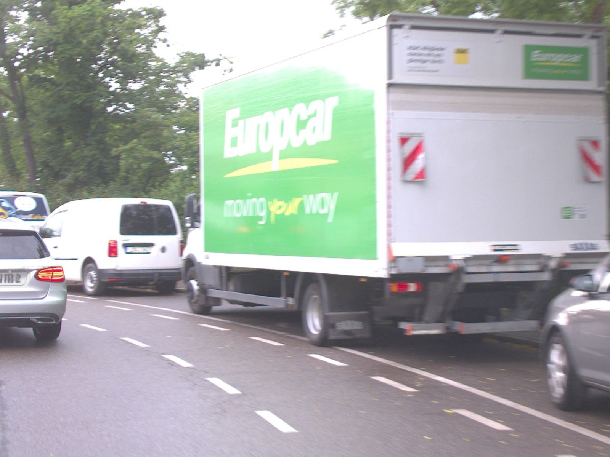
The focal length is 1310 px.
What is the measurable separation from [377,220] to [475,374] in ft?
5.90

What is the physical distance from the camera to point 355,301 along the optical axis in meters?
14.5

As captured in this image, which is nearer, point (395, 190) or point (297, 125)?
point (395, 190)

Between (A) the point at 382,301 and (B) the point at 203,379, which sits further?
(A) the point at 382,301

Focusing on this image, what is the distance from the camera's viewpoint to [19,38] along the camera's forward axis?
3428cm

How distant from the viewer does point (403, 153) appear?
12.6 metres

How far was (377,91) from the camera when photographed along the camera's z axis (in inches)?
510

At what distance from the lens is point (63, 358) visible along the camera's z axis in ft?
44.9

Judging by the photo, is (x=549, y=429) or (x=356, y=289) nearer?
(x=549, y=429)

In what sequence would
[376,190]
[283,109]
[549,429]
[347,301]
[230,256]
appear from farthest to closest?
[230,256], [283,109], [347,301], [376,190], [549,429]

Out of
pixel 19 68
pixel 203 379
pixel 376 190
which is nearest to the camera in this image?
pixel 203 379

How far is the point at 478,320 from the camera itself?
44.8 feet

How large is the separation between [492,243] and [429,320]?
1.06m

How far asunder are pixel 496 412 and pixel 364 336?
4.44 m

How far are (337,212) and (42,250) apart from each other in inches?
126

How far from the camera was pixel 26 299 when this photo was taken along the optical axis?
13930mm

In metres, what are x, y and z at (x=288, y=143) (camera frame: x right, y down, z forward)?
(-0.19, -1.00, 15.35)

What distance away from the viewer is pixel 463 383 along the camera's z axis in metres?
12.0

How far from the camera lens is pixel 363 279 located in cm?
1428

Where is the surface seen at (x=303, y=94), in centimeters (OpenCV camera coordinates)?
(-2, -152, 1487)

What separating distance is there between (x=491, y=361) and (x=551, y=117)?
2568 millimetres

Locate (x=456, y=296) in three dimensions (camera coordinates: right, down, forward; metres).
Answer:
(1.50, 0.67, 12.94)

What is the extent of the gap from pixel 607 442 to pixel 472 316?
15.9 ft
